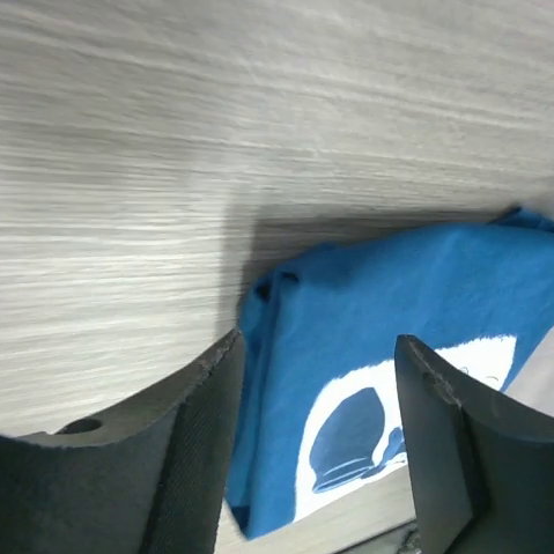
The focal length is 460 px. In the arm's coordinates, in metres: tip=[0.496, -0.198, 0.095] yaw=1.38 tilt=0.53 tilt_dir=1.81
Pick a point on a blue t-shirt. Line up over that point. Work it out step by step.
Blue t-shirt: at (479, 289)
Going straight down, the gripper lands at: (245, 229)
Offset right in the picture ≈ 0.130 m
Offset up in the picture ≈ -0.066 m
Picture right, in the arm's axes = (cos(yaw), sin(yaw)) = (cos(1.38), sin(1.38)) = (0.190, 0.982)
Picture up, in the arm's axes = (-sin(yaw), cos(yaw)) = (-0.982, 0.190)
Move = offset right × picture right + offset up × picture up = 0.130 × (0.190, 0.982) + (-0.066) × (-0.982, 0.190) = (0.090, 0.115) m
Target = tip + move = (0.496, -0.198) + (0.090, 0.115) = (0.586, -0.083) m
Distance to move = √(0.090² + 0.115²) = 0.146 m
Lined up already (within 0.02 m)? 0.146 ≥ 0.02, so no
